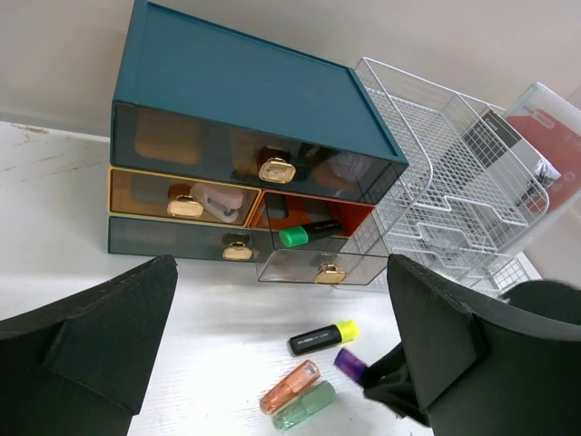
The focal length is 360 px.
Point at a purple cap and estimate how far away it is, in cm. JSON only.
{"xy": [351, 367], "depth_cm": 43.3}
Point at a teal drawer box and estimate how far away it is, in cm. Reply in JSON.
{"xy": [216, 104], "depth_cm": 35.6}
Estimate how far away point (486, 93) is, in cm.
72.9
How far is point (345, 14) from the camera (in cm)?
55.8
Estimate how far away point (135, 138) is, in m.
0.333
